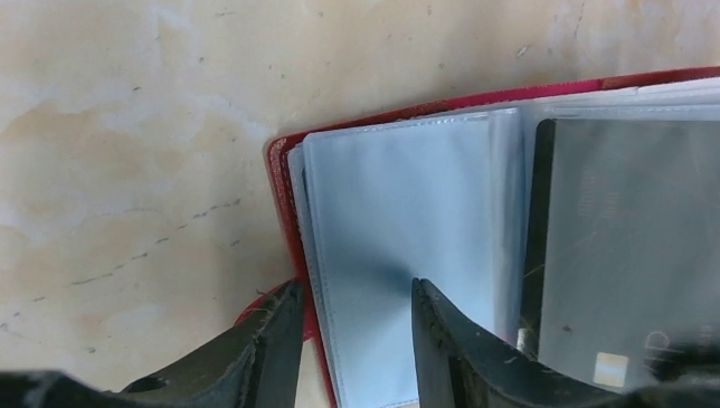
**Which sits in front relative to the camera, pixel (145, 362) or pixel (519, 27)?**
pixel (145, 362)

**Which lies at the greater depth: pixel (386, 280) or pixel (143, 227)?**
pixel (386, 280)

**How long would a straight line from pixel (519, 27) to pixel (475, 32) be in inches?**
0.8

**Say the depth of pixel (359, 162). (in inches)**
5.7

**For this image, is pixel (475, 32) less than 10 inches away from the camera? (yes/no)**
yes

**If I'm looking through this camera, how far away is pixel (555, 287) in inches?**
5.9

